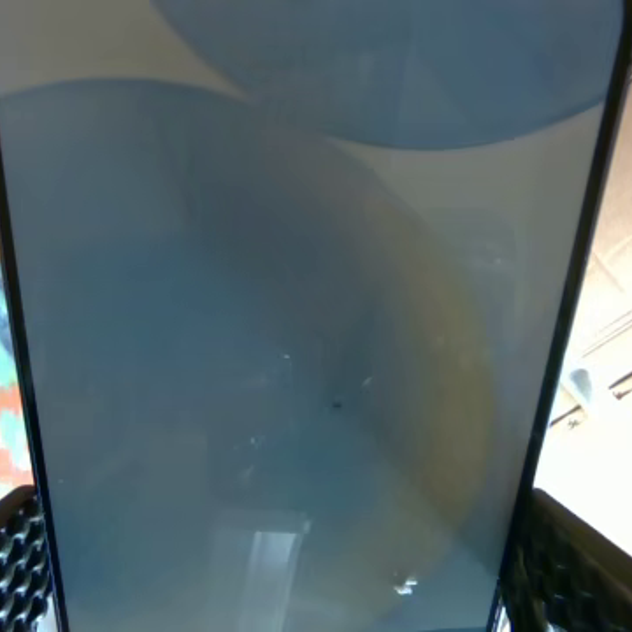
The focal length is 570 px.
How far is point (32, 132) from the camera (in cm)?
7.0
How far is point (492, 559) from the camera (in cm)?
8.7
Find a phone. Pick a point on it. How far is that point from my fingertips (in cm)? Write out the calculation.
Where the fingertips would meet: pixel (257, 519), depth ≈ 9.5 cm
Phone: pixel (299, 174), depth ≈ 7.0 cm
Forward = object depth - fingertip depth = 7.0 - 9.5 = -2.5 cm
Right of the fingertips ≈ 0.5 cm
Down from the fingertips ≈ -5.1 cm
Straight-line distance = √(forward² + right² + down²) = √((-2.5)² + 0.5² + (-5.1)²) = 5.7 cm
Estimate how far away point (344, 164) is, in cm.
7.0
